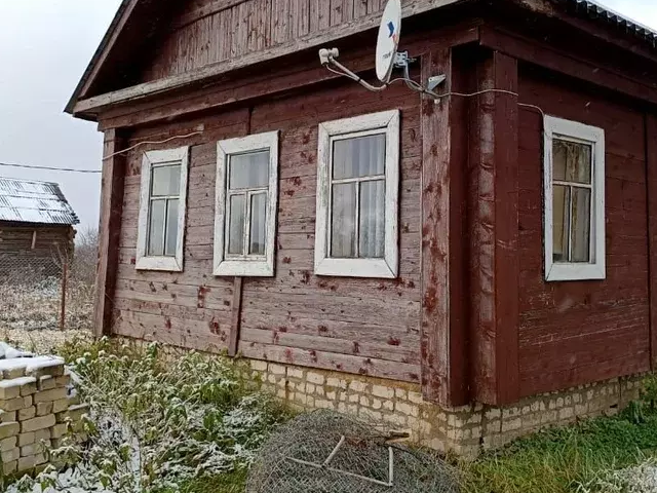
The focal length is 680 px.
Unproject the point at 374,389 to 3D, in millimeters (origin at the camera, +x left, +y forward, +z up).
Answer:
(-437, 6479, -1338)

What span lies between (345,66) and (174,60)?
347 cm

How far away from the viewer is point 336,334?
22.5 feet

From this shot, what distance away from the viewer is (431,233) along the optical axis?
5.68m

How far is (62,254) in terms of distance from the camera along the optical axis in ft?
83.0

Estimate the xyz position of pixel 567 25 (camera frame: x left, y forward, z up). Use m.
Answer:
(-2.10, 5.77, 1.95)

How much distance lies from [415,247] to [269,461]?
7.50ft

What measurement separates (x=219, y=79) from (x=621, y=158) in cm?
471

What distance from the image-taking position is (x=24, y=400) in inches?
234

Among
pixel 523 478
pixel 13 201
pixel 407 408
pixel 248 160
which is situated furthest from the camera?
pixel 13 201

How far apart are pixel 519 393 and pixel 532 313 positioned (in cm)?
72

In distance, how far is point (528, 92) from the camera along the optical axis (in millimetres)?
6129

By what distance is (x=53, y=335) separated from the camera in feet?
39.0

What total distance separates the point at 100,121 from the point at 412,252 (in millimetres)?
6236

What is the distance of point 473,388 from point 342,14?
12.8 feet

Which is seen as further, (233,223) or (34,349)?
(34,349)

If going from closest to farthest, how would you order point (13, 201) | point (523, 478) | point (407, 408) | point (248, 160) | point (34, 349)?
point (523, 478) < point (407, 408) < point (248, 160) < point (34, 349) < point (13, 201)

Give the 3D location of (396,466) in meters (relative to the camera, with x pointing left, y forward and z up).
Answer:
(-0.48, 4.80, -1.52)

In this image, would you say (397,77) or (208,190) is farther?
(208,190)

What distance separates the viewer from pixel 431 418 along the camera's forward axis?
19.3 feet

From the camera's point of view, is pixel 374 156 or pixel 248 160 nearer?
pixel 374 156

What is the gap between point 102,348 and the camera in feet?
31.8

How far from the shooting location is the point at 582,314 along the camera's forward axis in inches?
261
